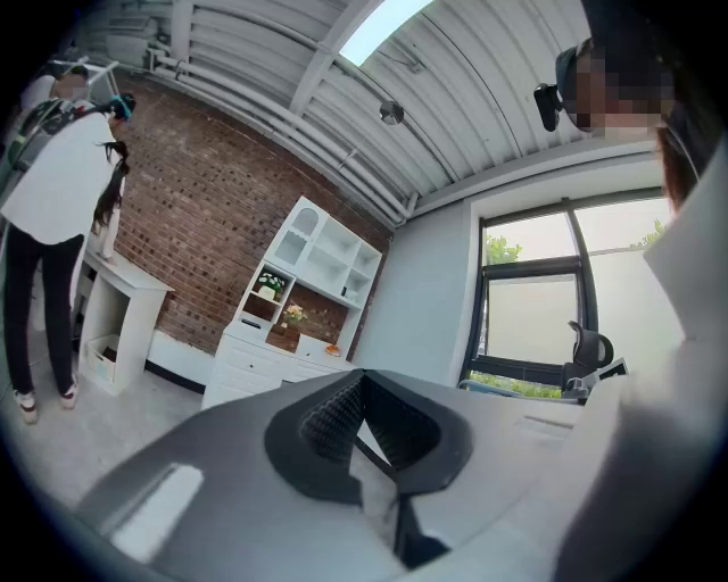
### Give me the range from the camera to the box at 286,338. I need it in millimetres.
Roughly 970 millimetres.

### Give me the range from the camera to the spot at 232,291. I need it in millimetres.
Roughly 1279 millimetres.

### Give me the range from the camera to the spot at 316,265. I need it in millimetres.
Roughly 1667 millimetres.

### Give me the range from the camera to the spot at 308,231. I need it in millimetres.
Roughly 1391 millimetres.

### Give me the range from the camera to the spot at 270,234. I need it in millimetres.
Roughly 1485 millimetres.

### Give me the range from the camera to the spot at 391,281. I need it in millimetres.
Roughly 2069 millimetres.

